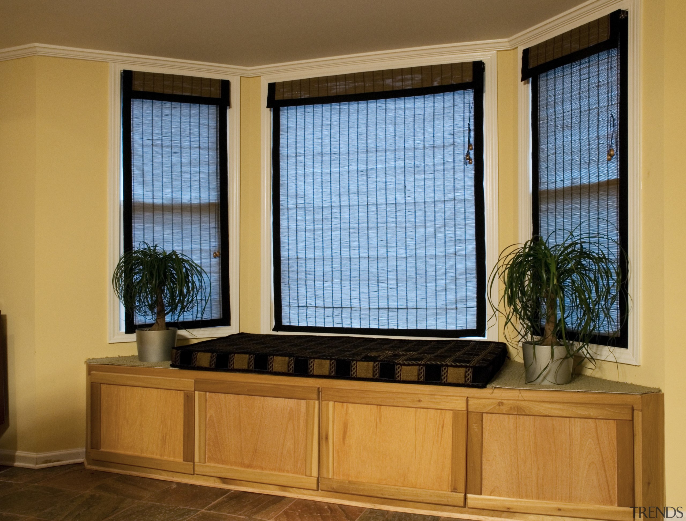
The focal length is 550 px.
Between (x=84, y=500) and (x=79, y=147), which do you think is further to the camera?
(x=79, y=147)

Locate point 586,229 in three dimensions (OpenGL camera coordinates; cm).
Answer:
(125, 16, -283)

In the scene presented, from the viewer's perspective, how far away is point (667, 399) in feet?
7.90

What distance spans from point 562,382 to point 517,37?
1984 mm

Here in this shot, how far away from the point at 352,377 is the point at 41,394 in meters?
1.97

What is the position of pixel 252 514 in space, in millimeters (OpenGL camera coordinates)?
(-427, -1203, -2607)

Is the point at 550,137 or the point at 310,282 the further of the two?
the point at 310,282

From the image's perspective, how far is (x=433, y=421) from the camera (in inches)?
102

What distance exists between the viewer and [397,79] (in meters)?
3.48

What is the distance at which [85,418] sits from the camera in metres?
3.35

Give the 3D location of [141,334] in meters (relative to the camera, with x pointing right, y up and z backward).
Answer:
(-1.19, -0.44, -3.24)

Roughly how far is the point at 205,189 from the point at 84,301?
1.04 meters

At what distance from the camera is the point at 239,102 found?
3.75 metres

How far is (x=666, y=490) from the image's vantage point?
7.84ft

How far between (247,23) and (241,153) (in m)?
0.90

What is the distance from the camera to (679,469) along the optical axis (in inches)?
93.1

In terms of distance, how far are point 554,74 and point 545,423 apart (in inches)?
73.5

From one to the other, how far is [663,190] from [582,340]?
32.0 inches

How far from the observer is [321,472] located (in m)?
2.75

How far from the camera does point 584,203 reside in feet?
9.35
